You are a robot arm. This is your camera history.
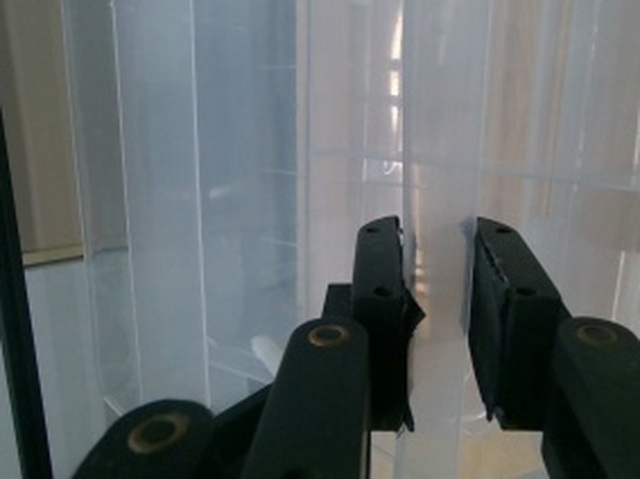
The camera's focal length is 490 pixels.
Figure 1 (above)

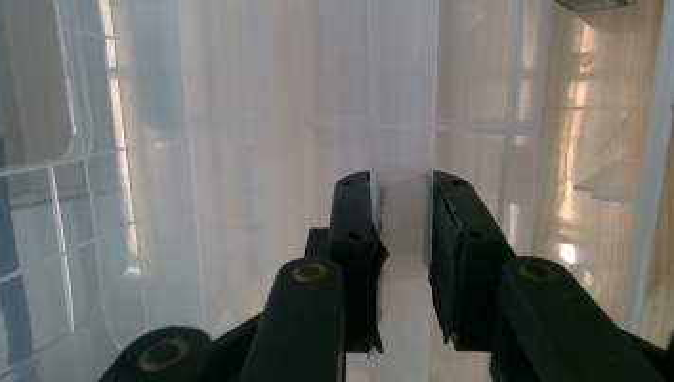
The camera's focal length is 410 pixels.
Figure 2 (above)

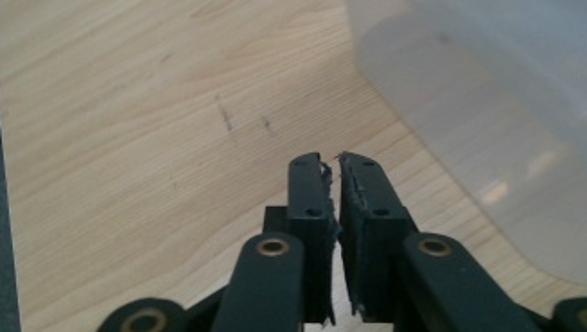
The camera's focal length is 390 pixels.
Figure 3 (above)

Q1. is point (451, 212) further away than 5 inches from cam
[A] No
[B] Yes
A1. B

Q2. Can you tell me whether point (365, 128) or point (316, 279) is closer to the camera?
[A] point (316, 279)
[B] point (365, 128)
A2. A

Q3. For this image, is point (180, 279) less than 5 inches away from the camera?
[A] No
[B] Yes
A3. A

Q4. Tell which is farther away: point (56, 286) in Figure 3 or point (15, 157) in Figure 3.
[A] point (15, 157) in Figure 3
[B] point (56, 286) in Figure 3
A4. A

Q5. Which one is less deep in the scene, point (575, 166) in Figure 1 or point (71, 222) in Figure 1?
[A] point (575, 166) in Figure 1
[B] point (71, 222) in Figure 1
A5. A

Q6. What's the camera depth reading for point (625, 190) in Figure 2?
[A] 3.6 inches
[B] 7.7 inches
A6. B

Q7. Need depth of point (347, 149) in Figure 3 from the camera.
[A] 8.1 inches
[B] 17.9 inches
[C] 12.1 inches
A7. A

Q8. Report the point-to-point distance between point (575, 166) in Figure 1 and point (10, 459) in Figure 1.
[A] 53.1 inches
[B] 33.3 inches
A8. A

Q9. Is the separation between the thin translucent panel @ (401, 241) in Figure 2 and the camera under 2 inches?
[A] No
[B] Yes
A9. A

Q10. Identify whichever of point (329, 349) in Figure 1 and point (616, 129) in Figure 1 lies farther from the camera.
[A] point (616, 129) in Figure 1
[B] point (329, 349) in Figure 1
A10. A

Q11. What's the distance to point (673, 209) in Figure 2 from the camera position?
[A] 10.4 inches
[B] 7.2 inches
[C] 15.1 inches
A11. B

